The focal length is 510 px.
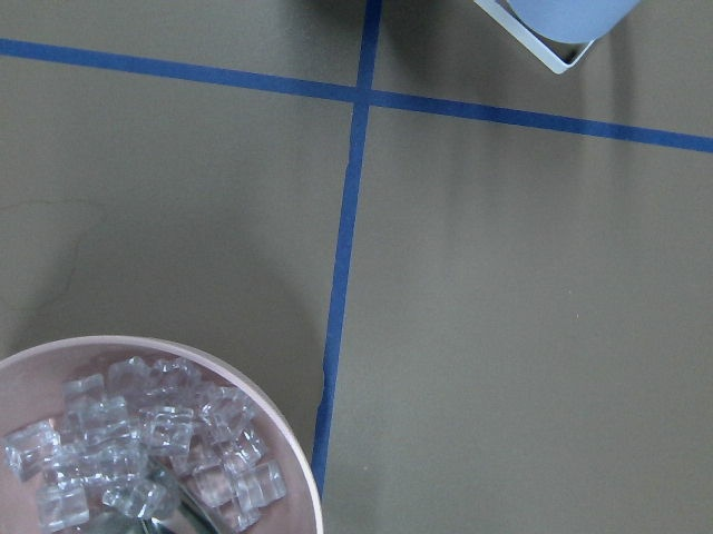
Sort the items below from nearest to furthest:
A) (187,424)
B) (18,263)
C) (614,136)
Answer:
(187,424)
(18,263)
(614,136)

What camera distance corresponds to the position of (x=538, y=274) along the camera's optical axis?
34.9 cm

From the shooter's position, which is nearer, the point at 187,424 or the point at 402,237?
the point at 187,424

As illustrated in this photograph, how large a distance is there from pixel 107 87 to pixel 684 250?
39.8 cm

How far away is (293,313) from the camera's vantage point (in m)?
0.338

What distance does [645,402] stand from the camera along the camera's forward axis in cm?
35.8

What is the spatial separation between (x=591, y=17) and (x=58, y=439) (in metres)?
0.366

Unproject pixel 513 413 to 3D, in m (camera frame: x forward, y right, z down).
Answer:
(0.352, 0.106, 0.101)

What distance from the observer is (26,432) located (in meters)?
0.286

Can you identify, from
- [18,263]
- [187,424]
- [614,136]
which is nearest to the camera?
[187,424]

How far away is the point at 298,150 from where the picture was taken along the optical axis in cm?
33.3

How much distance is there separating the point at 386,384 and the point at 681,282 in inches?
8.53

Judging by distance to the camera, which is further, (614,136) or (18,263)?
(614,136)

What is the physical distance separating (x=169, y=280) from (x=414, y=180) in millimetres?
172

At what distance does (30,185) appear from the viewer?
322 millimetres

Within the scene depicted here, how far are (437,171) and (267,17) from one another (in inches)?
5.78

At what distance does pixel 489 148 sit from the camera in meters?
0.342

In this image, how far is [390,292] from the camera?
1.122ft

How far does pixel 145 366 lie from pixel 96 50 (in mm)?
199

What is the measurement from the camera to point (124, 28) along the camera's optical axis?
32.2cm

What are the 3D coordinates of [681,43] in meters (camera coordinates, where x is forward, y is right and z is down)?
(0.349, 0.220, -0.151)

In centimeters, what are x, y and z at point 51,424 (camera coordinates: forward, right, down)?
(28.9, -17.2, 9.0)

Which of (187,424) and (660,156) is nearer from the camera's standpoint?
(187,424)
